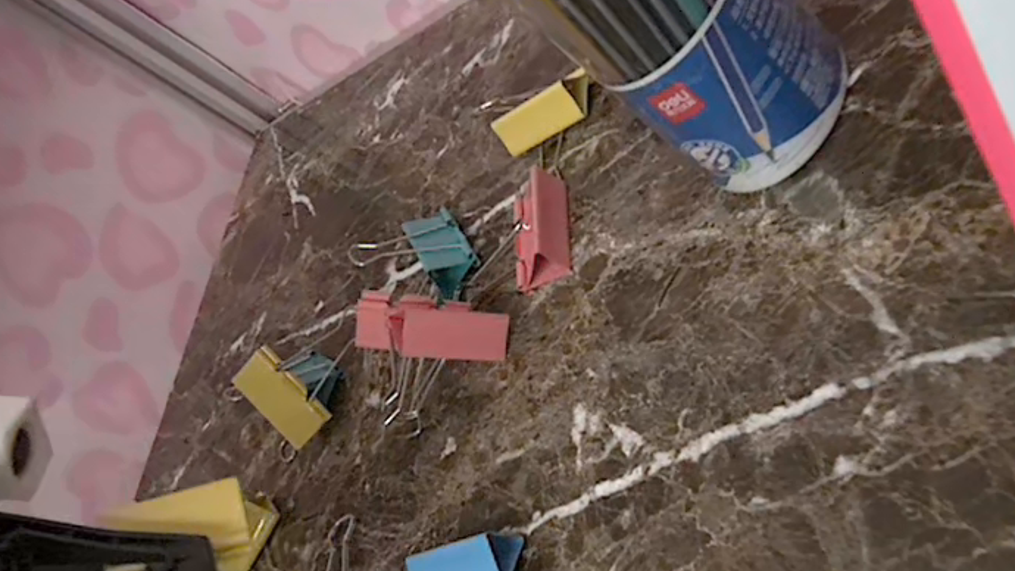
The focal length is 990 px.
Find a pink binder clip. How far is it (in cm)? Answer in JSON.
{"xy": [546, 197], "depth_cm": 45.2}
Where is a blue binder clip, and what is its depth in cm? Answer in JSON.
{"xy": [437, 234], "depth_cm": 51.2}
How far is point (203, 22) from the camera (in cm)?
76.7
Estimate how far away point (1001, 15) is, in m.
0.161
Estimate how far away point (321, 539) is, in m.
0.505
